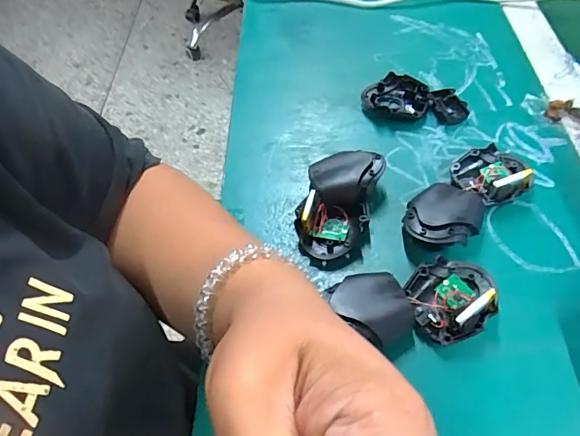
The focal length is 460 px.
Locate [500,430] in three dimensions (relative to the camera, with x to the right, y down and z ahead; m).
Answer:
(0.121, 0.122, 0.266)

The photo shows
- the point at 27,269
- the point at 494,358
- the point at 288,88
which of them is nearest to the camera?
the point at 27,269

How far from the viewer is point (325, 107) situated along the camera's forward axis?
1.481 feet

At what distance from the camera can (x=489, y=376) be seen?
28.5 centimetres

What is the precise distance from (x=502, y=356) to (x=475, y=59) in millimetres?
314

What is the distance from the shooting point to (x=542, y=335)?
0.981 ft

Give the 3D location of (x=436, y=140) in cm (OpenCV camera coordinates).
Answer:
(13.0, -6.9, 41.0)

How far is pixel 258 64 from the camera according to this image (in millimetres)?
505

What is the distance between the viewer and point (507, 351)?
11.63 inches

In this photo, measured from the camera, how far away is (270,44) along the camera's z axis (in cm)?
51.9

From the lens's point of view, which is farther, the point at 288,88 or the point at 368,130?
the point at 288,88

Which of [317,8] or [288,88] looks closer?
[288,88]

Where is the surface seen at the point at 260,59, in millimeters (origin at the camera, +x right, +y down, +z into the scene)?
(-33, -174, 507)

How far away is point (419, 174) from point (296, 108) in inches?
5.56

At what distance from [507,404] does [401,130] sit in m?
0.241

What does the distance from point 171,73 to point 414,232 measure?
1.630 m

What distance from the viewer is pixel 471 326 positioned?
0.286 metres

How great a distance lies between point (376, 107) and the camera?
17.17 inches

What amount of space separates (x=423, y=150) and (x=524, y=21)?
24.3cm

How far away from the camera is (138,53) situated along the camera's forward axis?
1893mm

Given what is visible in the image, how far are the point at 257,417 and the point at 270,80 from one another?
0.414 metres

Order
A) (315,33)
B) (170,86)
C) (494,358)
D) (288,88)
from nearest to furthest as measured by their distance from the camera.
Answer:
1. (494,358)
2. (288,88)
3. (315,33)
4. (170,86)

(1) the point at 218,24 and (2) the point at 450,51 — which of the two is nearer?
(2) the point at 450,51
